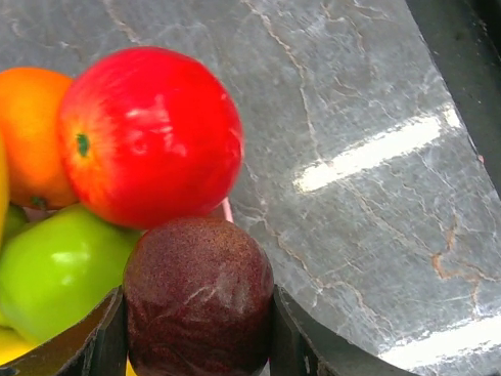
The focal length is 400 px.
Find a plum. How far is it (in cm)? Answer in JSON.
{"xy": [198, 266], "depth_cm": 12.4}
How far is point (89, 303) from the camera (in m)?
0.182
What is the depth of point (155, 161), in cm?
15.5
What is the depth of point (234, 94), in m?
0.239
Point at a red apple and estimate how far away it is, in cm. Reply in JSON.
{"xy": [150, 133], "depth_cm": 15.2}
